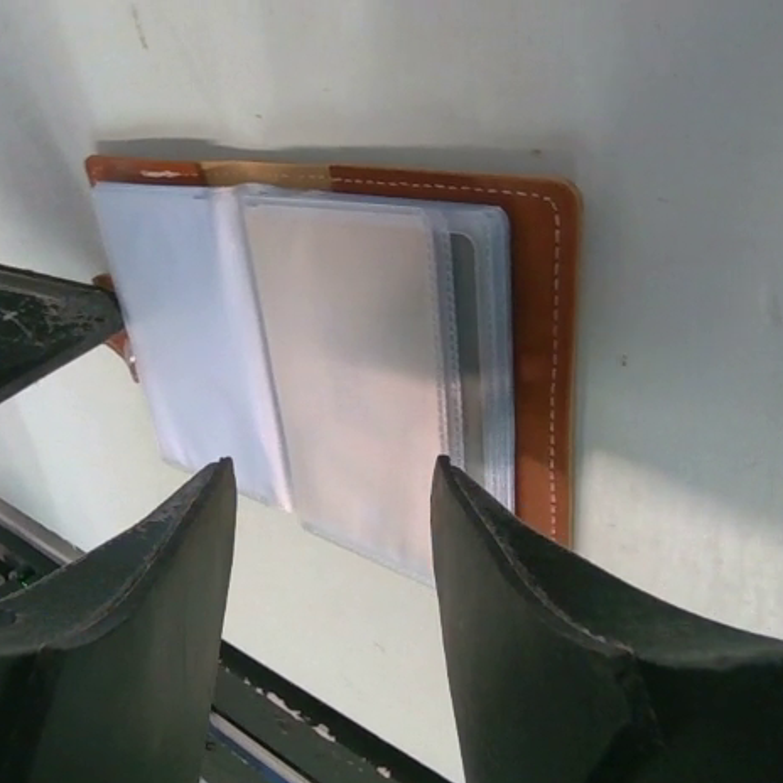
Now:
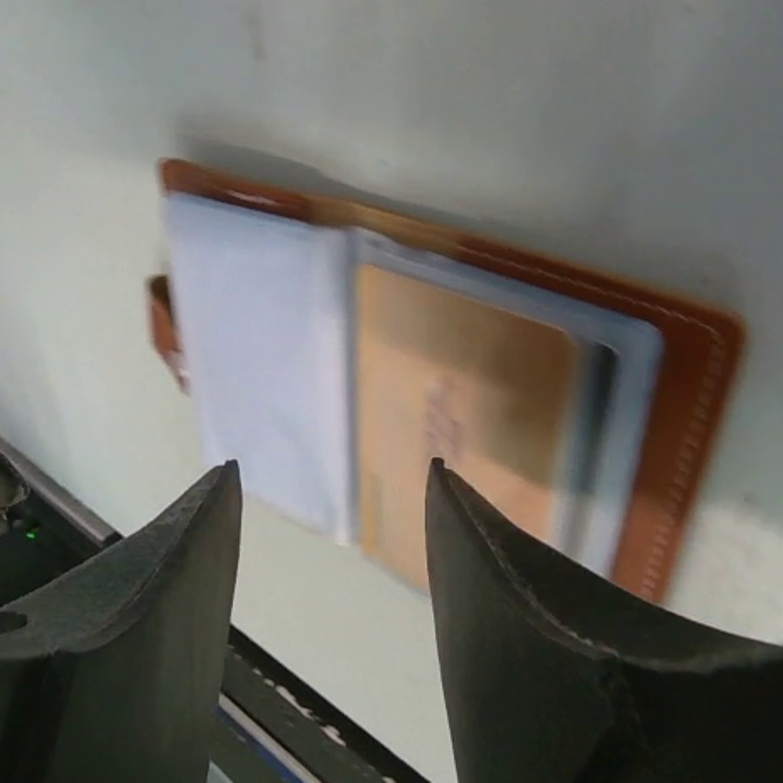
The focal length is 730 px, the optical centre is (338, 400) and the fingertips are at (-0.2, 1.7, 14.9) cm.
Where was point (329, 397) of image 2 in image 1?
[248, 355]
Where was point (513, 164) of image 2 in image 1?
[360, 88]
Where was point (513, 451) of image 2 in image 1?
[402, 360]
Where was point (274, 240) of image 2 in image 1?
[181, 210]
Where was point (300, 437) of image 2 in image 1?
[232, 404]
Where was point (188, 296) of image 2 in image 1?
[122, 282]
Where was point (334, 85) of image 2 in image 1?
[208, 54]
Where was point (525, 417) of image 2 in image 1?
[406, 327]
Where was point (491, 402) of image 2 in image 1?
[375, 319]
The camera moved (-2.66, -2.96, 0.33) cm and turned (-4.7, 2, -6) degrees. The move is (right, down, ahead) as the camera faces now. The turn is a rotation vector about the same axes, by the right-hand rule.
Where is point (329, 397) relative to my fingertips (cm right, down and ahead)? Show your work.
In image 1: (248, 355)
Lens distortion: small
Corrected for the turn = (248, 355) rotated by (4.7, -2, 6) degrees = (230, 284)
Shift in y = 284 - 397 = -113 px
Pixels from centre = 284 - 400 = -116 px
Depth = (focal length · move down - pixels from centre · move ahead) / shift = (730 · (-2.96) - (-116) · 0.33) / (-113) = (-2160.8 - (-38.28)) / (-113) = -2122.52 / (-113) = 18.8 cm
Right of the camera = (x - centre x) · depth / focal length = (329 - 338) · 18.8 / 730 = -0.2 cm
Down from the camera = (y - centre y) · depth / focal length = (397 - 400) · 18.8 / 730 = -0.1 cm
Offset = (right, down, depth) - fingertips = (-0.2, -0.1, 18.8) - (-0.2, 1.7, 14.9) = (0.0, -1.8, 3.9) cm
Would closing now pinch that exact spot? no
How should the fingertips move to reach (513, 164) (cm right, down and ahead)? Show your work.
In image 1: (360, 88)
Lens distortion: small
Corrected for the turn = (360, 88) rotated by (4.7, -2, 6) degrees = (372, 18)
Shift in y = 18 - 164 = -146 px
Pixels from centre = 18 - 400 = -382 px
Depth = (focal length · move down - pixels from centre · move ahead) / shift = (730 · (-2.96) - (-382) · 0.33) / (-146) = (-2160.8 - (-126.06)) / (-146) = -2034.74 / (-146) = 13.9 cm
Right of the camera = (x - centre x) · depth / focal length = (513 - 338) · 13.9 / 730 = 3.3 cm
Down from the camera = (y - centre y) · depth / focal length = (164 - 400) · 13.9 / 730 = -4.5 cm
Offset = (right, down, depth) - fingertips = (3.3, -4.5, 13.9) - (-0.2, 1.7, 14.9) = (3.5, -6.2, -1.0) cm
Would closing now pinch that exact spot? no
